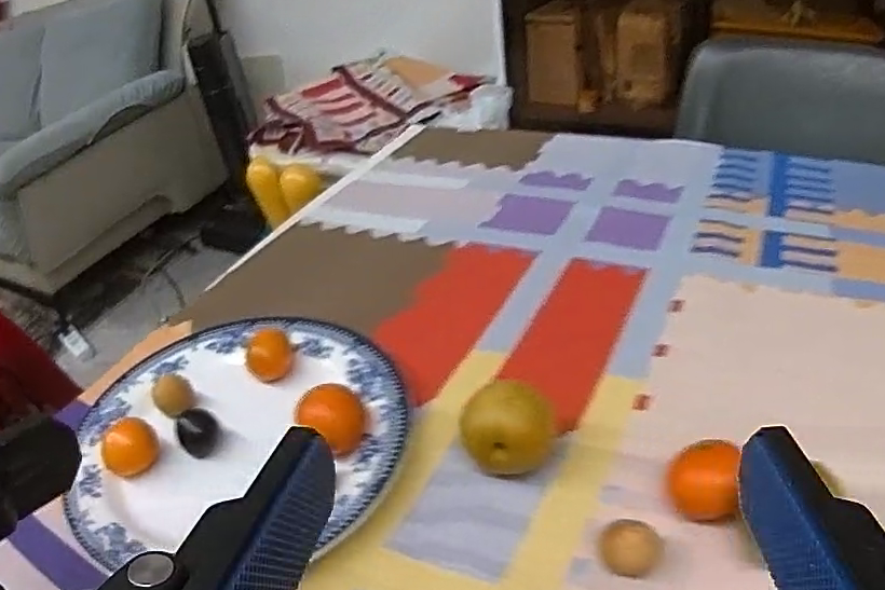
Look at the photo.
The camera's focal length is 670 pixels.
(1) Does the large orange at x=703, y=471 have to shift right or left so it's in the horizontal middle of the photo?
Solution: left
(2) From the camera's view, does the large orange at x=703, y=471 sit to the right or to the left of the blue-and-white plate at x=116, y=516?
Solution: right
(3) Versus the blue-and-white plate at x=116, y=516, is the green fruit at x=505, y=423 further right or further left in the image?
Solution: right
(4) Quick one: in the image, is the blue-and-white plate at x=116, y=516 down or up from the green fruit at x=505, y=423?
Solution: down
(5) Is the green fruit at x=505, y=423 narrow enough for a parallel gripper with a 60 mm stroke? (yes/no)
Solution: yes
